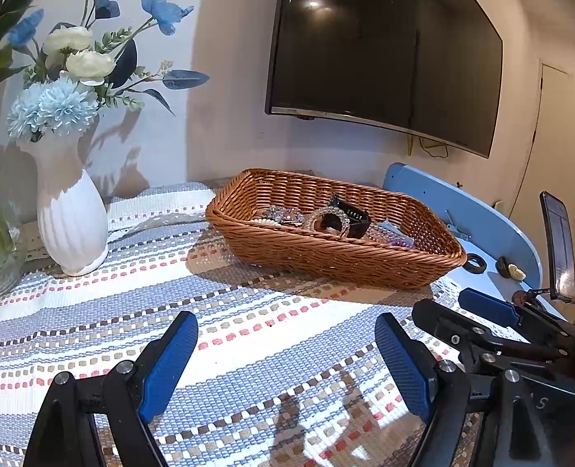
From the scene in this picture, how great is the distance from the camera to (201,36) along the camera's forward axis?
0.277 metres

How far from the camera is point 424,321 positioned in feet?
0.418

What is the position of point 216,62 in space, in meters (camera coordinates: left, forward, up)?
(0.108, 0.313, 0.265)

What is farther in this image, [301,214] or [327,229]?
[301,214]

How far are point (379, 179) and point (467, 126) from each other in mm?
341

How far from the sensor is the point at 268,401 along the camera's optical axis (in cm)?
15.0

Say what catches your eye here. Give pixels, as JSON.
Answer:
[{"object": "ribbed vase", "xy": [70, 219]}]

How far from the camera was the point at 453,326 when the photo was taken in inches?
4.07

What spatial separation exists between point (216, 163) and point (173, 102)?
131mm

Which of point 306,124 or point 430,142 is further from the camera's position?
point 430,142

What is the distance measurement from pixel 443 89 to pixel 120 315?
0.708 meters

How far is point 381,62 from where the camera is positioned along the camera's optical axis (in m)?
0.328

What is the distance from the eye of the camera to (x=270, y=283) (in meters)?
0.261

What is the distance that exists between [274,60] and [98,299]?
343 mm

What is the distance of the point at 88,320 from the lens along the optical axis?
0.581 feet

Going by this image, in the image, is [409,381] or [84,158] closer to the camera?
[409,381]

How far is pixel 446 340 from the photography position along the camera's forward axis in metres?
0.104

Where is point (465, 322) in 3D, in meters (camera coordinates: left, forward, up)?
(-0.092, 0.100, -0.045)
